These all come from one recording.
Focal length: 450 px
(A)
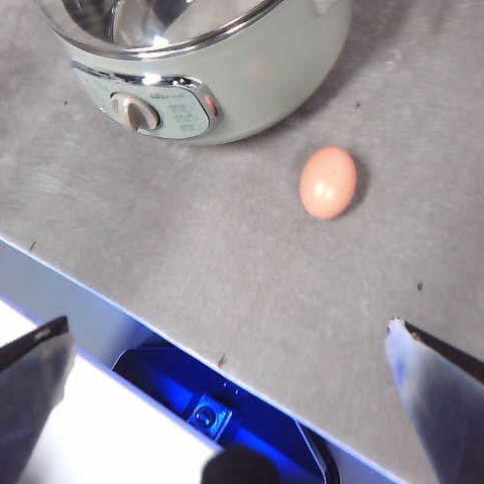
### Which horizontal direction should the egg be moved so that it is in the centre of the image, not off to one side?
Left

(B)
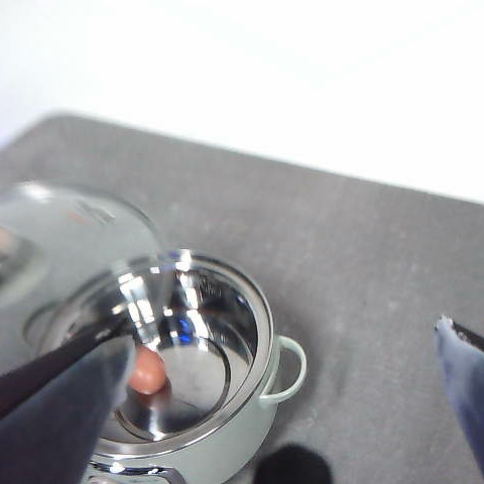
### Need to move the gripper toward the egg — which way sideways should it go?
Left

